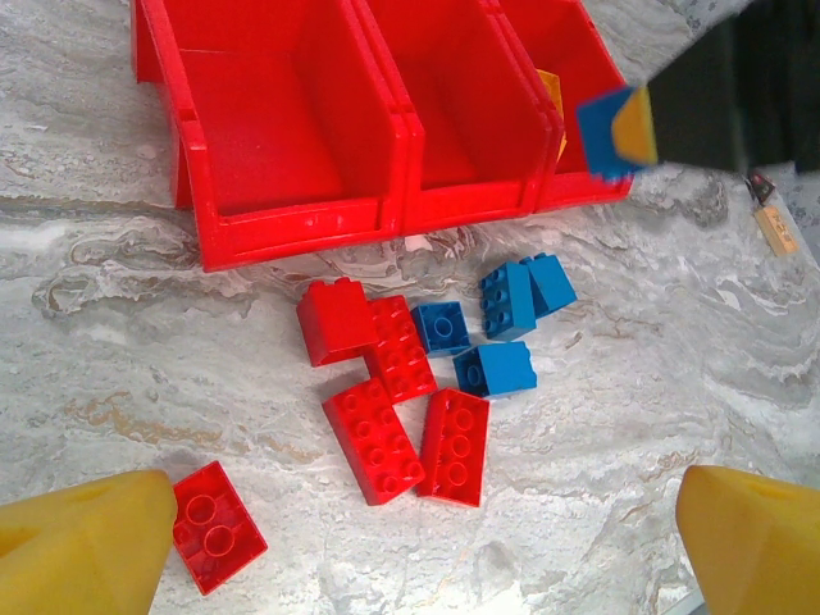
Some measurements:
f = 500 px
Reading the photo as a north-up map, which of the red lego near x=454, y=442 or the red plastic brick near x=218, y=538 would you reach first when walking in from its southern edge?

the red plastic brick

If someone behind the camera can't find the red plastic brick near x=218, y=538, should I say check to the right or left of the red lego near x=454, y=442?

left

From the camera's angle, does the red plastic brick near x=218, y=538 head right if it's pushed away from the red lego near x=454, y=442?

no

